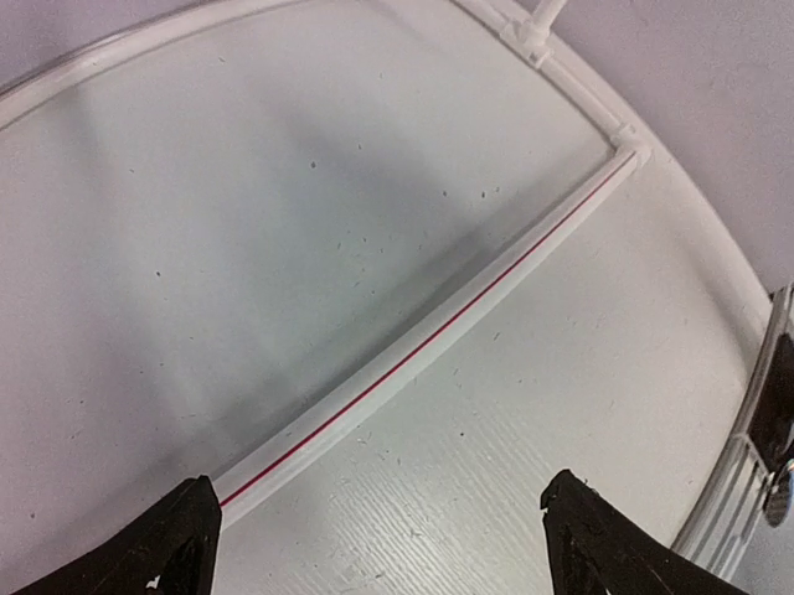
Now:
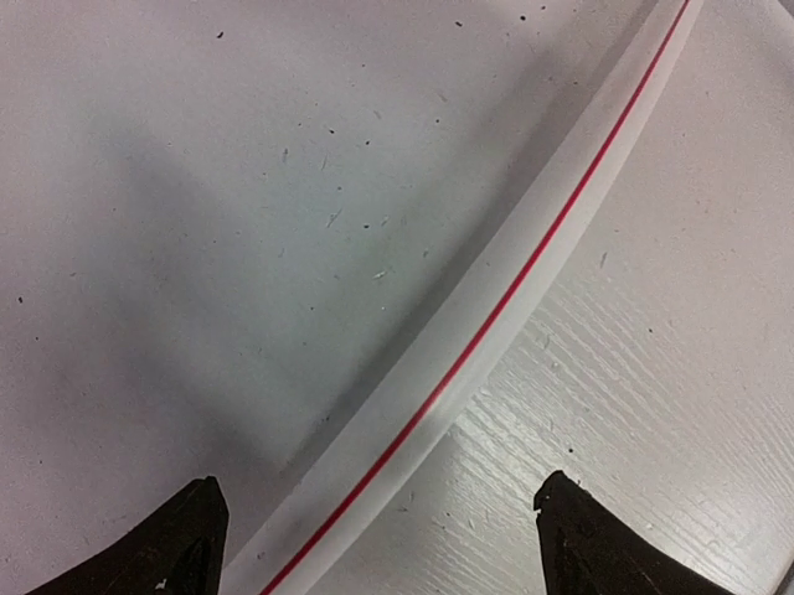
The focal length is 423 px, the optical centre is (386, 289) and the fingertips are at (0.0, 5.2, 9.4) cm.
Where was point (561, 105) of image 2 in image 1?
[475, 261]
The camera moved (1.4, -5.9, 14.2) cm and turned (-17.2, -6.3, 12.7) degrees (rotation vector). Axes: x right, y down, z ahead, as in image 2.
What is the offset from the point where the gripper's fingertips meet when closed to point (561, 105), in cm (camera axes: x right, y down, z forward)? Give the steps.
Same point in image 1: (475, 261)
Lens distortion: too large to triangulate
Depth ≈ 16.3 cm
Right of the camera ≈ 7.7 cm
Down from the camera ≈ -8.1 cm
Offset = (right, down, depth) − fingertips = (7.7, -8.1, 16.3) − (0.0, 5.2, 9.4) = (7.7, -13.3, 6.9) cm
Would closing now pinch that exact spot? no
